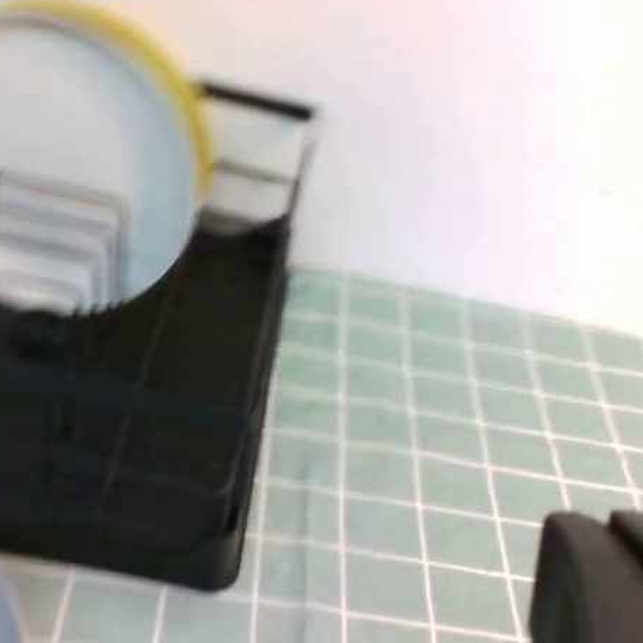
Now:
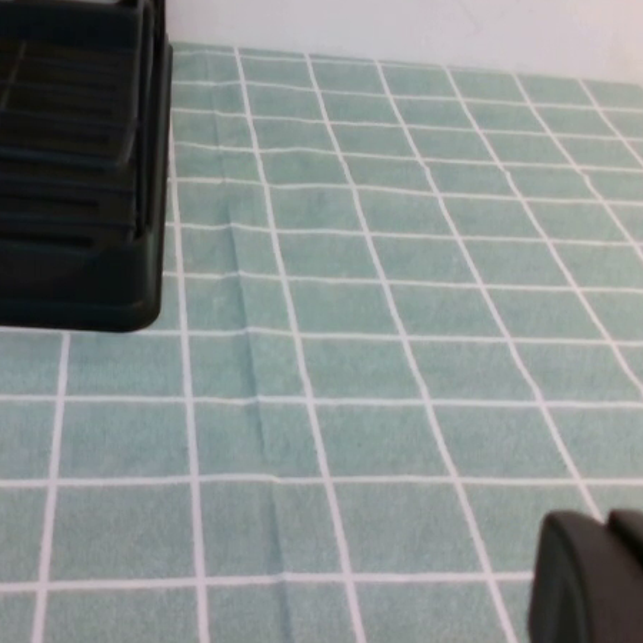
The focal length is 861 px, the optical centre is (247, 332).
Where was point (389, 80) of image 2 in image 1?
[473, 324]
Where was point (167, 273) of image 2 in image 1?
[249, 535]
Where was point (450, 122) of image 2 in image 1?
[517, 380]
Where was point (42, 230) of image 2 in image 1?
[157, 486]
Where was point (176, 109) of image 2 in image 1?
[282, 345]
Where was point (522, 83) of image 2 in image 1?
[590, 339]
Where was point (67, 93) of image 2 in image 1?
[193, 329]
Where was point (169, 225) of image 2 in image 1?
[257, 481]
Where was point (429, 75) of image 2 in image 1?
[506, 321]
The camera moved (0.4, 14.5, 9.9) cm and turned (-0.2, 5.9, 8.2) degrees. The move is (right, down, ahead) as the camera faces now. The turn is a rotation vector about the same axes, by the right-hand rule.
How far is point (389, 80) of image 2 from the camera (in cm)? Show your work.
In image 1: (473, 324)
Lens distortion: small
Corrected for the turn = (473, 324) rotated by (0.2, -5.9, -8.2) degrees = (377, 296)
Disparity in y = 296 - 80 = 216 px
Pixels from centre = 296 - 332 = -36 px
Depth = (focal length * move down - pixels from centre * move ahead) / disparity = (861 * 14.5 - (-36) * 9.9) / 216 = (12484.5 - (-356.4)) / 216 = 12840.9 / 216 = 59.4 cm
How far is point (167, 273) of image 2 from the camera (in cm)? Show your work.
In image 1: (249, 535)
Lens distortion: small
Corrected for the turn = (249, 535) rotated by (0.2, -5.9, -8.2) degrees = (189, 536)
Disparity in y = 536 - 273 = 263 px
Pixels from centre = 536 - 332 = 204 px
Depth = (focal length * move down - pixels from centre * move ahead) / disparity = (861 * 14.5 - 204 * 9.9) / 263 = (12484.5 - 2019.6) / 263 = 10464.9 / 263 = 39.8 cm
